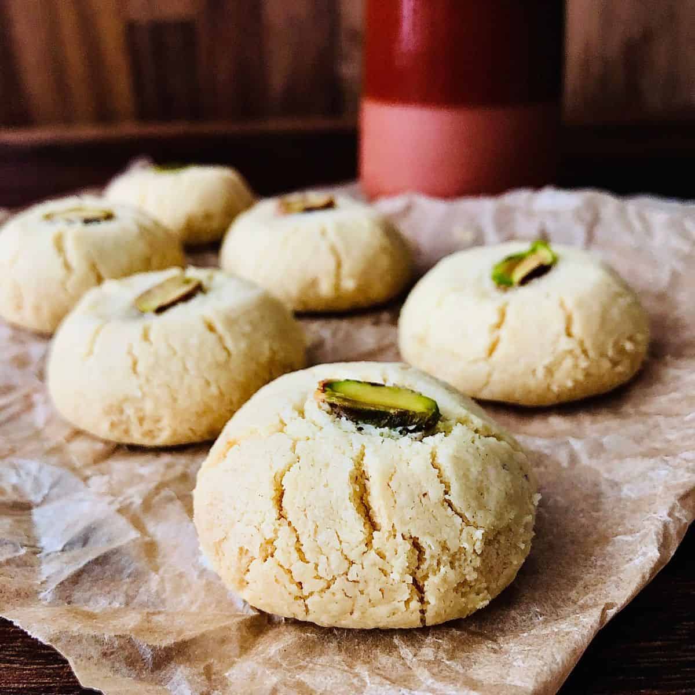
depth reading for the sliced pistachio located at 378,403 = 157 millimetres
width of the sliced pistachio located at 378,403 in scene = 6 millimetres
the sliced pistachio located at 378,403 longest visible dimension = 17 millimetres
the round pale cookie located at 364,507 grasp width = 45 millimetres
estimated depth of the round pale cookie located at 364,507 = 152 millimetres
